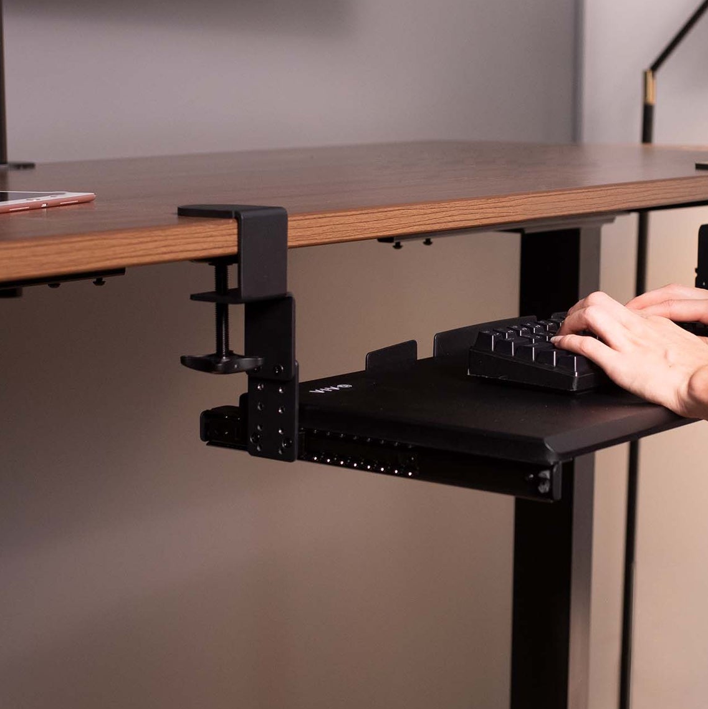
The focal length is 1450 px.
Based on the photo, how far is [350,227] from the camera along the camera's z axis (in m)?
1.03

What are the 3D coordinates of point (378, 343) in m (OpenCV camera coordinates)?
(0.04, -0.02, 2.51)

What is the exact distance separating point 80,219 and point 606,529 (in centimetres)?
220

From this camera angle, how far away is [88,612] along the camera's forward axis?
2.06 metres

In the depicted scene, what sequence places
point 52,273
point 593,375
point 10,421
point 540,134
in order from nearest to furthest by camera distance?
point 52,273, point 593,375, point 10,421, point 540,134

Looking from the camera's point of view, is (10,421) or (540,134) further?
(540,134)

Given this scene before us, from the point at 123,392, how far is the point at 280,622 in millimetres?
534

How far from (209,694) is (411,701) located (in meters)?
0.55

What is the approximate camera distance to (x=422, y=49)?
8.35 ft

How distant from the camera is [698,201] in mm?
1445

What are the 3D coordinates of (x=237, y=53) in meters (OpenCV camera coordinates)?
(-0.18, -0.46, 2.20)

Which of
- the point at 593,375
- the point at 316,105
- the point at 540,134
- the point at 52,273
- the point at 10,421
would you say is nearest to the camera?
the point at 52,273

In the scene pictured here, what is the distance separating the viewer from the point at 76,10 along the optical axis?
1.96 metres

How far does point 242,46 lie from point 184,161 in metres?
0.63

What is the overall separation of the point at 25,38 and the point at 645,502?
162 cm

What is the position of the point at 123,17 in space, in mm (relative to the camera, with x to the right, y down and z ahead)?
(-319, -468, 2022)

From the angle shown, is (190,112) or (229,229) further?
(190,112)

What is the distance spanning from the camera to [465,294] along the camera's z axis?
2.68 metres

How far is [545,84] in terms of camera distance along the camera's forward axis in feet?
9.34

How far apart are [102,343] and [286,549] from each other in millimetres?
543

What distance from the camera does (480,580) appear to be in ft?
9.27

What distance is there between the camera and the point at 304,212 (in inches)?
39.5
